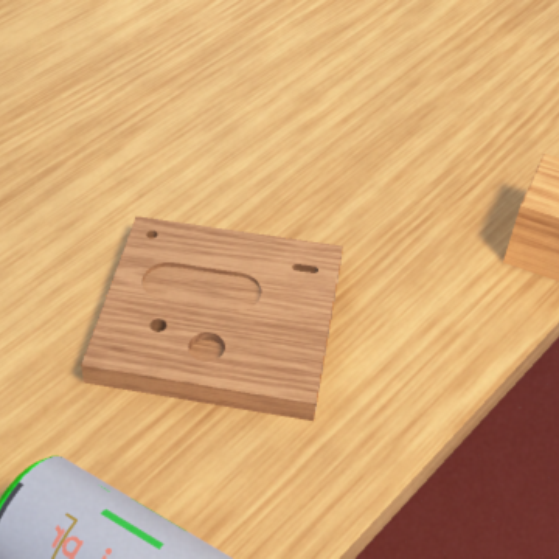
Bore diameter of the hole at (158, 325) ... 0.011 m
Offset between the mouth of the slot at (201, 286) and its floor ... 0.004 m
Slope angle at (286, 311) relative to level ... 0 deg
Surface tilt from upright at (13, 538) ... 48 deg
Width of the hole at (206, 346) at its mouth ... 0.022 m
